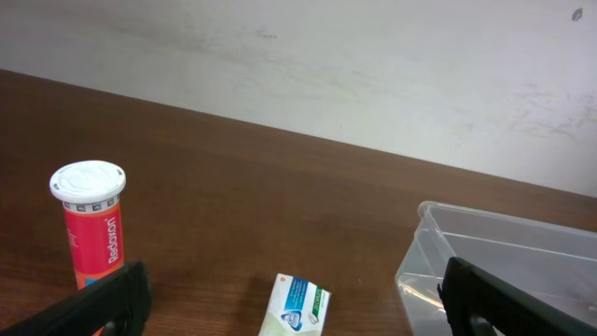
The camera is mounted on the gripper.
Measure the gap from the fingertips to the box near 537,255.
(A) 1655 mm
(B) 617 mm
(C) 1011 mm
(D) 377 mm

D

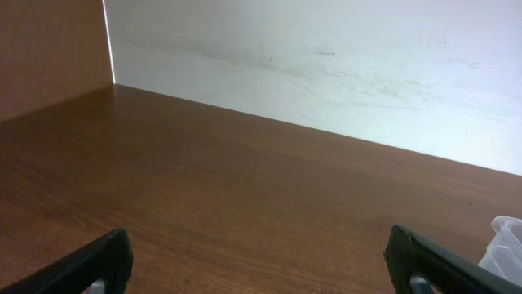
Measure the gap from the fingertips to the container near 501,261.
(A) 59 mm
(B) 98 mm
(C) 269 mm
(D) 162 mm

C

